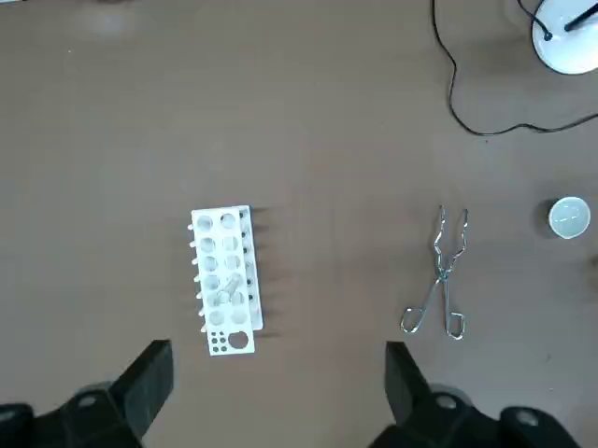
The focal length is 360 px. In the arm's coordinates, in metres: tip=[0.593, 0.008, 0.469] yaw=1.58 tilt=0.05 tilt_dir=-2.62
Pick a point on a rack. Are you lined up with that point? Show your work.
Rack: pixel (225, 280)
Going straight down, the gripper lands at: (306, 234)
Gap right in the picture ≈ -0.119 m
Gap up in the picture ≈ -0.058 m
Picture right, in the arm's axes = (cos(yaw), sin(yaw)) = (cos(1.58), sin(1.58)) = (-0.009, 1.000)
Picture up, in the arm's axes = (-sin(yaw), cos(yaw)) = (-1.000, -0.009)
Move = gap right × picture right + gap up × picture up = -0.119 × (-0.009, 1.000) + (-0.058) × (-1.000, -0.009) = (0.059, -0.118) m
Goal = tip + move = (0.593, 0.008) + (0.059, -0.118) = (0.652, -0.110) m
Distance to move = √(0.059² + (-0.118)²) = 0.132 m
Lined up (within 0.02 m)? 0.132 ≥ 0.02, so no
